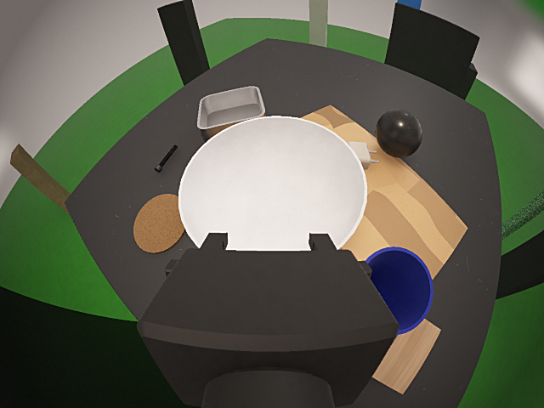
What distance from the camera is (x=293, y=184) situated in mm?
288

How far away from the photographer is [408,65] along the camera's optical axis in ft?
4.106

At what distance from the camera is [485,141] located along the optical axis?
319 mm

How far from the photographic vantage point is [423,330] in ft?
0.466

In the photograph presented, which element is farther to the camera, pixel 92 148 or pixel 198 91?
pixel 92 148

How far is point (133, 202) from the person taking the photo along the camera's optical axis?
0.997ft

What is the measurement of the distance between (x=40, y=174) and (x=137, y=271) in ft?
5.878

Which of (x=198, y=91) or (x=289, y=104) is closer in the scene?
(x=289, y=104)

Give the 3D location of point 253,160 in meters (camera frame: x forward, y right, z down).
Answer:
(0.295, -0.025, -0.060)

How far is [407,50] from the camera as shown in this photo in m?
1.156

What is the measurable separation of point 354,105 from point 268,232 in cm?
30.3

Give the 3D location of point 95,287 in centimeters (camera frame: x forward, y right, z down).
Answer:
(107.8, -119.2, 56.6)

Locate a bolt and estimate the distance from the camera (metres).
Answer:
(166, 159), 0.333 metres

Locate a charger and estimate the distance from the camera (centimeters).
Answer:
(363,153), 28.4 centimeters

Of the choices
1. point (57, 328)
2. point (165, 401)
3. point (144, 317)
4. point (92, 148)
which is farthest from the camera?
point (92, 148)

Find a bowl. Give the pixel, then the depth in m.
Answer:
(273, 186), 0.290 m

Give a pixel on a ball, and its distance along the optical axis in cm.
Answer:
(399,133), 25.2 cm

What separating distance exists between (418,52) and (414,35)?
0.139 metres

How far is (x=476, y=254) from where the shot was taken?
21.2cm

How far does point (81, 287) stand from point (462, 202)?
1950 millimetres

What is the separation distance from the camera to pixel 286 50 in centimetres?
54.4

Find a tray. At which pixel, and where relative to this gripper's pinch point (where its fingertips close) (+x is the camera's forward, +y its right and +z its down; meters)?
(229, 110), offset (0.221, -0.079, -0.206)

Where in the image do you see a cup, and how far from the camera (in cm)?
(402, 285), 16.7 cm
